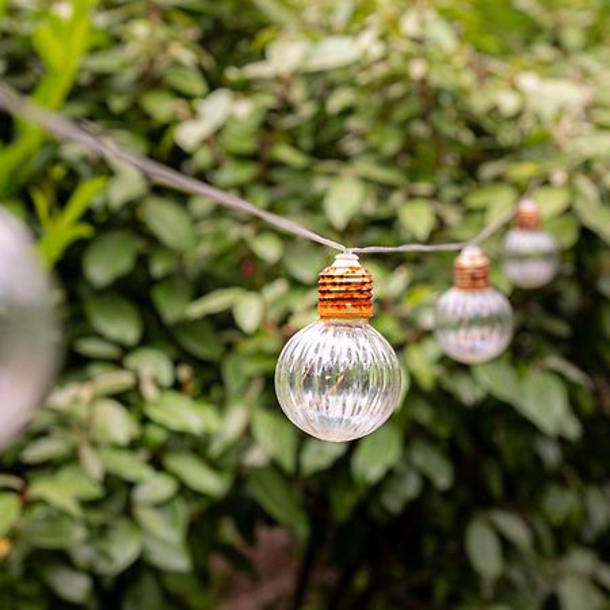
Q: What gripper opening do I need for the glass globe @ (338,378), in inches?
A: 2.3 inches.
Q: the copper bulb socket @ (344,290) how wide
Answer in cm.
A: 2.5 centimeters.
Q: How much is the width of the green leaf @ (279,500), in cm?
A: 2.7 centimeters.
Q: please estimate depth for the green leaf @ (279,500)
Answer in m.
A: 1.061 meters.
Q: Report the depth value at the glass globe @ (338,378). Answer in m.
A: 0.610 meters.
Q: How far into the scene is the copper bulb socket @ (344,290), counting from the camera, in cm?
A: 61.8 centimeters.
